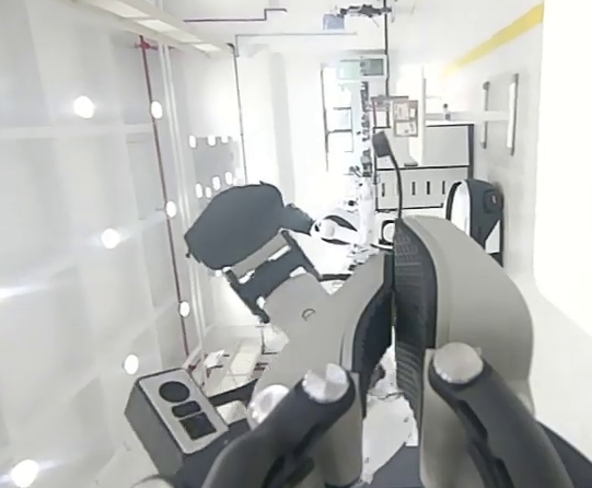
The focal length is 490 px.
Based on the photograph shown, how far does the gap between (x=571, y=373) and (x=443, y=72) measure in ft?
11.050

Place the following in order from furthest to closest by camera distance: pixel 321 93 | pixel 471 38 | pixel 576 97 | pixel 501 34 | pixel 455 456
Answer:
pixel 321 93 > pixel 471 38 > pixel 501 34 > pixel 576 97 > pixel 455 456

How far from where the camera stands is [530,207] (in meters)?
2.547

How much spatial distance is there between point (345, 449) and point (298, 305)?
0.727 ft

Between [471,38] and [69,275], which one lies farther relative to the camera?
[69,275]

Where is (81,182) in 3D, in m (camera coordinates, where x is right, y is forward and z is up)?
(-2.484, 6.561, 0.750)

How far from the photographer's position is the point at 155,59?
319.50 inches

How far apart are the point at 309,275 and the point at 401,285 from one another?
0.201m

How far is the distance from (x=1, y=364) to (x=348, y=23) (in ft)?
19.325

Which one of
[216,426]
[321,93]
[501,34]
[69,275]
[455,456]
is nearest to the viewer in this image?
[455,456]

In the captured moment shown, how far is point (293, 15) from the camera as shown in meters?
7.275

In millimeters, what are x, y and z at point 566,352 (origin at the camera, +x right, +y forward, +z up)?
(1310, 2133, -529)

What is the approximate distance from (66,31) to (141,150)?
5.579ft

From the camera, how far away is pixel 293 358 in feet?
0.327

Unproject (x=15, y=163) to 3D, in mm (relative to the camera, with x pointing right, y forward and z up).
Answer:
(-2825, 5838, 845)

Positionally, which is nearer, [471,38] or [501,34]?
[501,34]

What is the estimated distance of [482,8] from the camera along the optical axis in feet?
11.086

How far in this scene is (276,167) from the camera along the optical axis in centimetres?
784.7

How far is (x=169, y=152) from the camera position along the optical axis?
814.3cm

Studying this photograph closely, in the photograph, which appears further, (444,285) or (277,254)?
(277,254)

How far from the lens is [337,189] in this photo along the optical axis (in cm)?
722.9

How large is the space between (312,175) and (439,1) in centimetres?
339.3

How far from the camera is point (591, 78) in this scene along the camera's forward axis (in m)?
0.518
